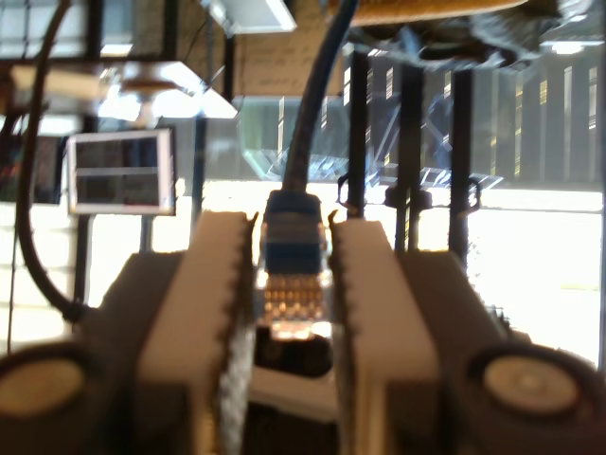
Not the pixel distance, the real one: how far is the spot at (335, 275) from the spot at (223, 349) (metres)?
0.029 metres
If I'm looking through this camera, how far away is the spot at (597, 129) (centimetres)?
249.0 centimetres
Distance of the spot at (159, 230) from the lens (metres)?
2.650 metres
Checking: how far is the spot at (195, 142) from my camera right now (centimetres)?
250.9 centimetres
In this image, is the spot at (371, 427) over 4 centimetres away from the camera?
yes
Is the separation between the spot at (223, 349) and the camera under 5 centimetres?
no
